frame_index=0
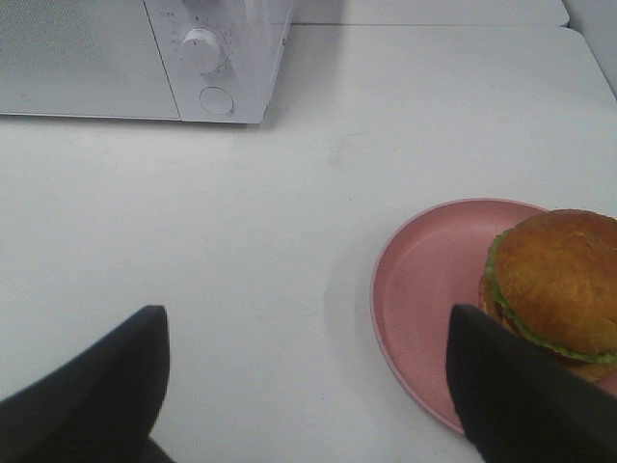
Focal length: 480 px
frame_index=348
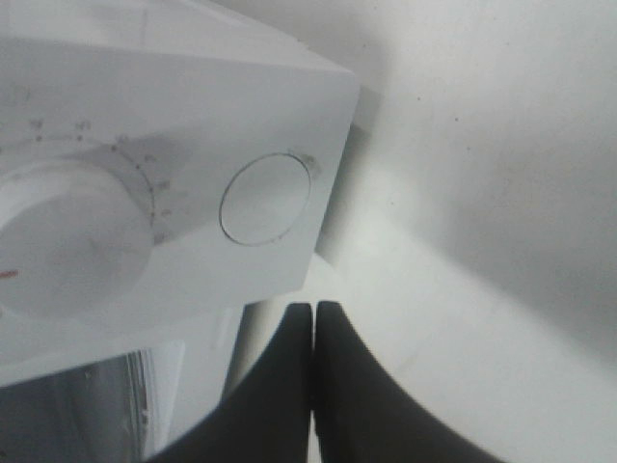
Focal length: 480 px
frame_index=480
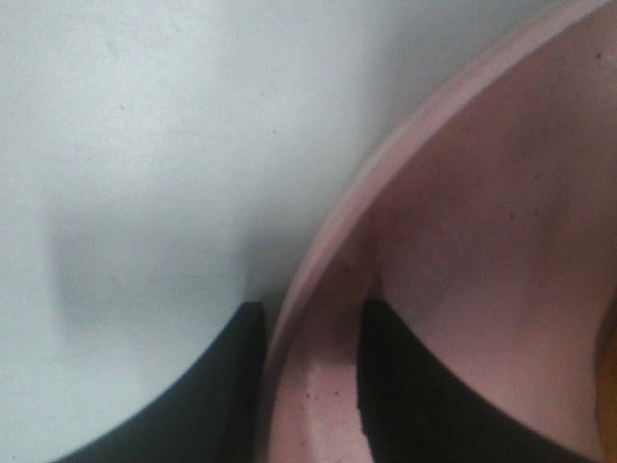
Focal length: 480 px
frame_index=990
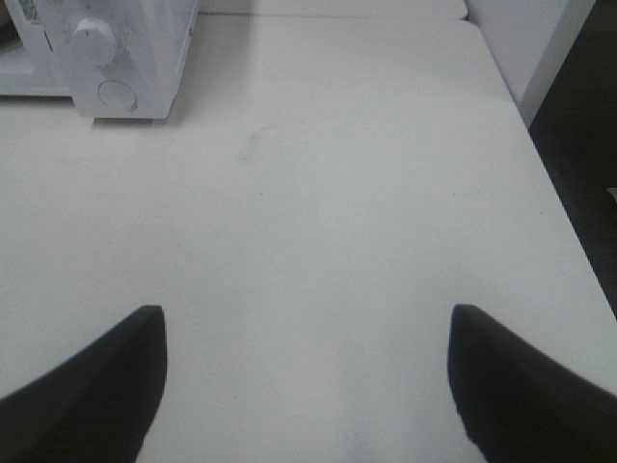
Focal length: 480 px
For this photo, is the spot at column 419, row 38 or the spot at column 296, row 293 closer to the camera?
the spot at column 296, row 293
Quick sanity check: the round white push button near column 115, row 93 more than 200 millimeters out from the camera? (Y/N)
Y
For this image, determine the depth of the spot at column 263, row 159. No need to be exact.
about 507 millimeters
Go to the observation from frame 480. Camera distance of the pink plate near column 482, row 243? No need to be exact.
about 106 millimeters
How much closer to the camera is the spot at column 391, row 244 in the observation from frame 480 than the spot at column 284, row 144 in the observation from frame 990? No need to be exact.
418 millimeters
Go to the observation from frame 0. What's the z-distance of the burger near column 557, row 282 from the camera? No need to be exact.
about 296 millimeters
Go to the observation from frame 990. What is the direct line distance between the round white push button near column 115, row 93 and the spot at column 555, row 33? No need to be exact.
about 458 millimeters
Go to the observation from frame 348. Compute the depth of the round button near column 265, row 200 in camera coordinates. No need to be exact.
about 159 millimeters
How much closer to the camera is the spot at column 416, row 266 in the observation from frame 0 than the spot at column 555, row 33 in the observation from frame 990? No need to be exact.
96 millimeters
